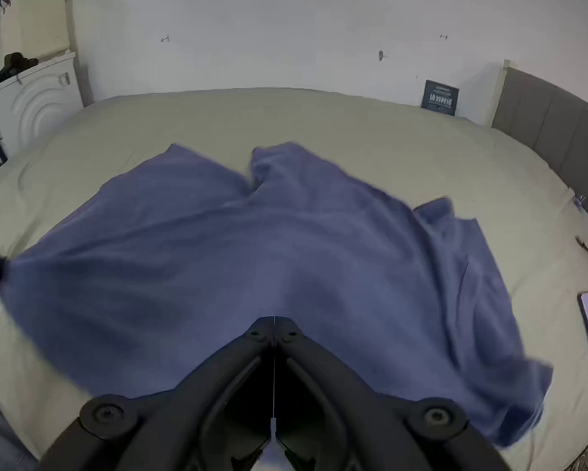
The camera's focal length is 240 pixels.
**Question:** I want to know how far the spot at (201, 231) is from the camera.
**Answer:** 0.257 meters

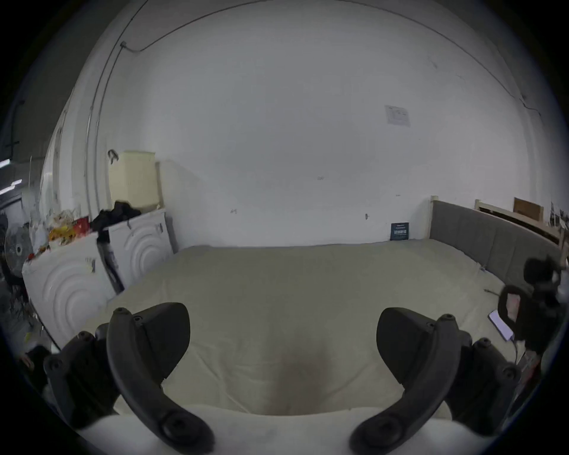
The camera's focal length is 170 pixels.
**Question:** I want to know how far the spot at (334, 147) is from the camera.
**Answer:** 1.035 meters

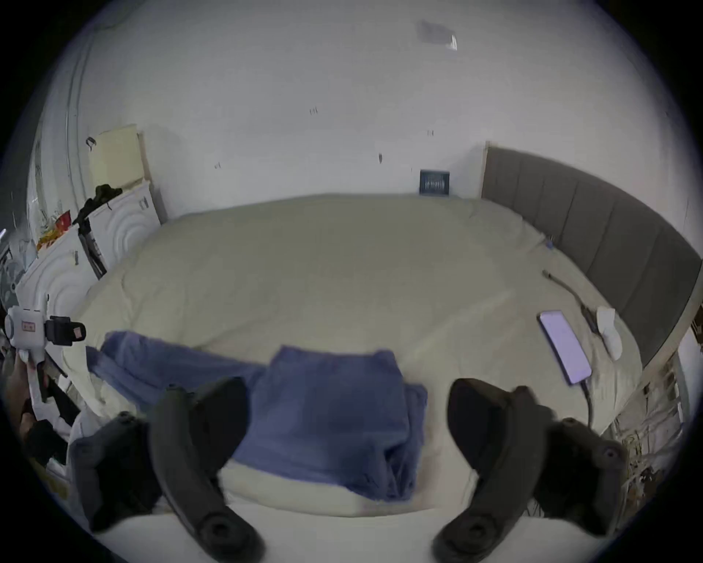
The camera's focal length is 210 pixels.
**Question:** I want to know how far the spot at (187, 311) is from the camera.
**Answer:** 0.355 meters

